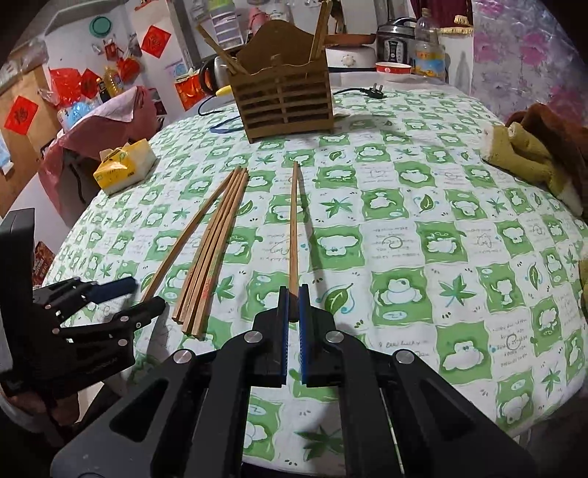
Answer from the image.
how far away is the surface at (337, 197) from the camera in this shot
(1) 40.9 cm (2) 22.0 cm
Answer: 2
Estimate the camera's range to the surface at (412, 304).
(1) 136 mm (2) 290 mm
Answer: 1
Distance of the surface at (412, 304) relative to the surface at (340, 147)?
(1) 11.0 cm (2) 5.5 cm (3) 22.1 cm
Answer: 3
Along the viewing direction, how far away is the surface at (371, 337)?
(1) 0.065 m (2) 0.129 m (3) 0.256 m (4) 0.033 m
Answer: 2
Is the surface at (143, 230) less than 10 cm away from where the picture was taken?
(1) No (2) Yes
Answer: 1
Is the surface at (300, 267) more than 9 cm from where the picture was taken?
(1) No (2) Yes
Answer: 2
